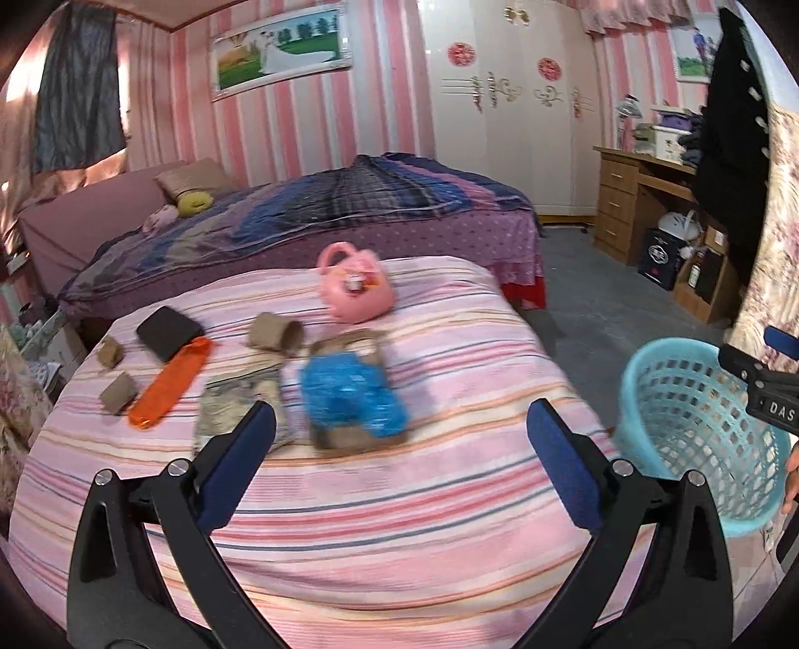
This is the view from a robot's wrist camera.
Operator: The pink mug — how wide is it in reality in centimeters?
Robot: Around 7.7 centimeters, I'd say.
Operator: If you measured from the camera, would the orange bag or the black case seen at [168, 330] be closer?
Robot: The orange bag, I think.
